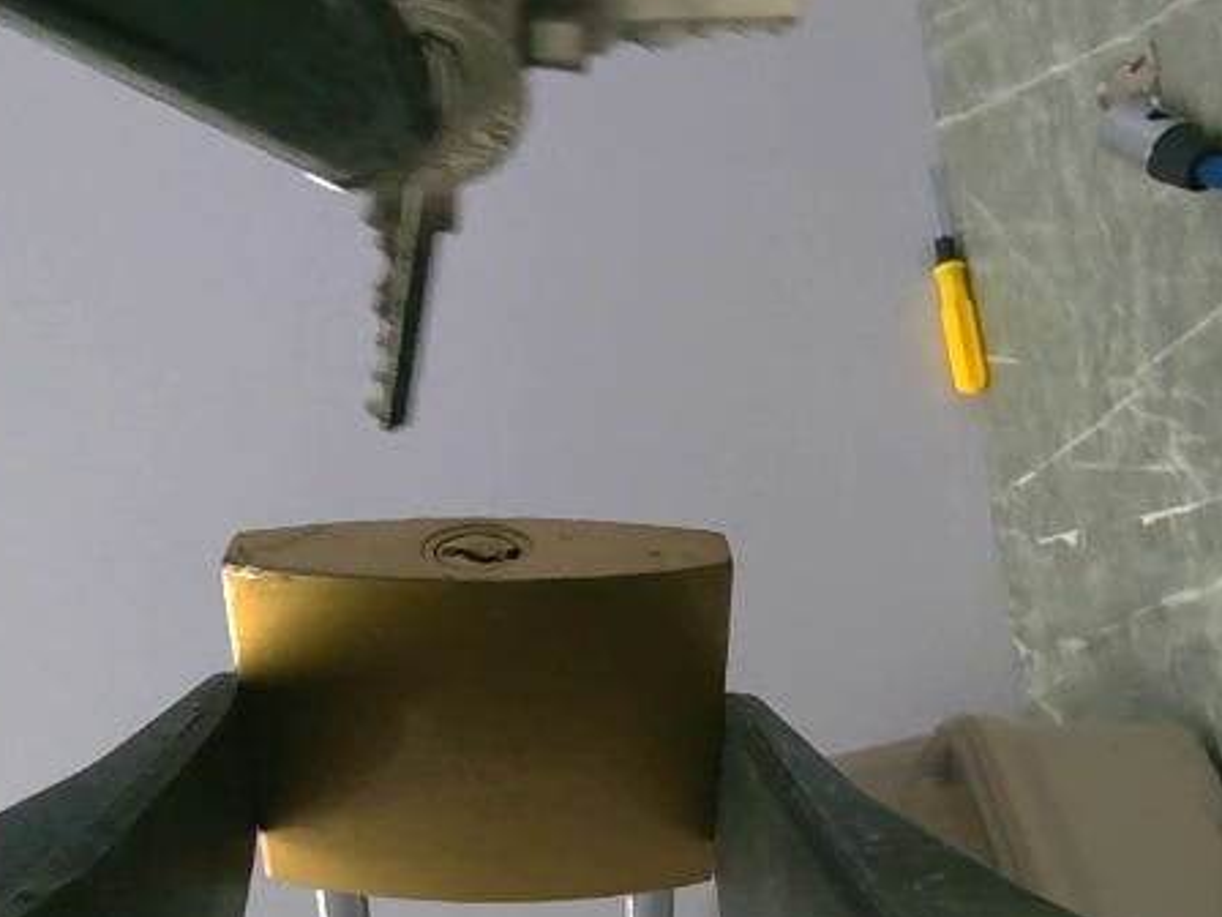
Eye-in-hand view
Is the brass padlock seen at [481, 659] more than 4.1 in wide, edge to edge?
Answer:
No
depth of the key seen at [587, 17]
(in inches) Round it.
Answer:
5
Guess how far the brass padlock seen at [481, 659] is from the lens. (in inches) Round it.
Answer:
5
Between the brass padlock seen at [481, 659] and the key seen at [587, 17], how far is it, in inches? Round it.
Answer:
3
